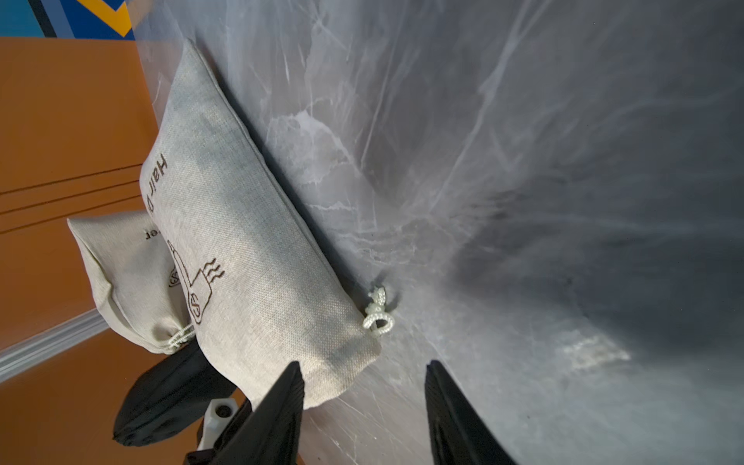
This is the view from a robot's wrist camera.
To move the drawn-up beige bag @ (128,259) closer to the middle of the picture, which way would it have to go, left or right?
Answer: right
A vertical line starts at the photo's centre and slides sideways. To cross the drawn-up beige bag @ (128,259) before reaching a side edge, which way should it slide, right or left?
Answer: left
